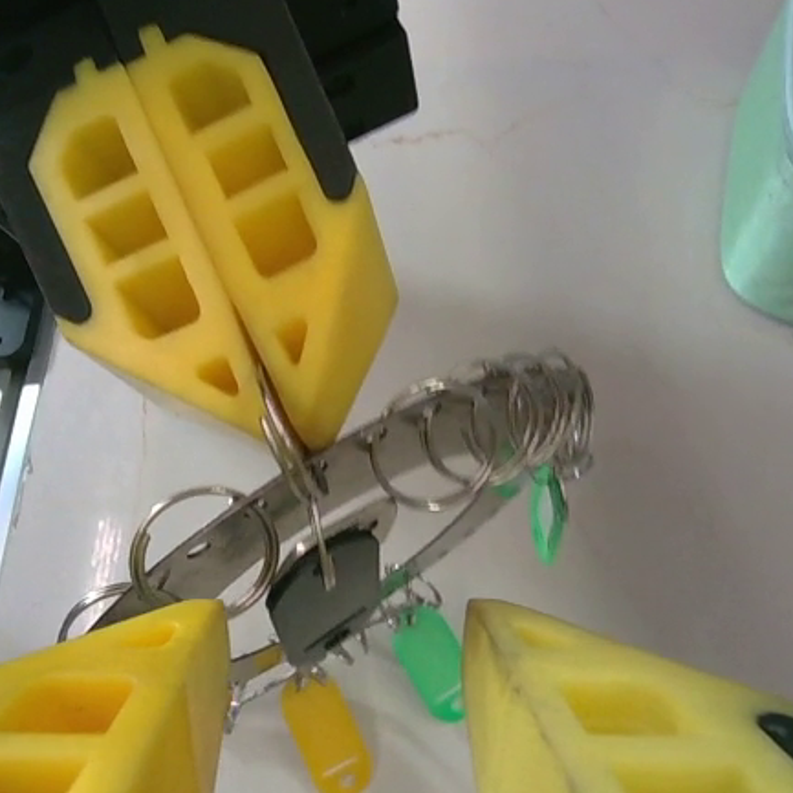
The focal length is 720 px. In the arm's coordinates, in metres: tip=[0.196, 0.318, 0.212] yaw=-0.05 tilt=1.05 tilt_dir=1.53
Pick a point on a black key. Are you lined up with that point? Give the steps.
Black key: at (319, 603)
Going straight down, the gripper lands at: (353, 773)
Offset right in the image ≈ -0.005 m
Offset up in the image ≈ 0.012 m
Image right, in the arm's axes = (cos(yaw), sin(yaw)) = (cos(-0.05), sin(-0.05)) = (0.999, -0.050)
Image up, in the arm's axes = (-sin(yaw), cos(yaw)) = (0.050, 0.999)
Move = offset right × image right + offset up × image up = -0.005 × (0.999, -0.050) + 0.012 × (0.050, 0.999) = (-0.004, 0.012) m
New position = tip + move = (0.196, 0.318) + (-0.004, 0.012) = (0.192, 0.330) m
Length of the move = √((-0.004)² + 0.012²) = 0.013 m
Lined up (within 0.02 m)? 0.013 < 0.02, so yes
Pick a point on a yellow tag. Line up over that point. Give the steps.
Yellow tag: at (323, 740)
Going straight down, the gripper lands at: (353, 773)
Offset right in the image ≈ -0.011 m
Offset up in the image ≈ 0.010 m
Image right, in the arm's axes = (cos(yaw), sin(yaw)) = (cos(-0.05), sin(-0.05)) = (0.999, -0.050)
Image up, in the arm's axes = (-sin(yaw), cos(yaw)) = (0.050, 0.999)
Move = offset right × image right + offset up × image up = -0.011 × (0.999, -0.050) + 0.010 × (0.050, 0.999) = (-0.010, 0.011) m
New position = tip + move = (0.196, 0.318) + (-0.010, 0.011) = (0.186, 0.329) m
Length of the move = √((-0.010)² + 0.011²) = 0.015 m
Lined up already (within 0.02 m)? 0.015 < 0.02, so yes
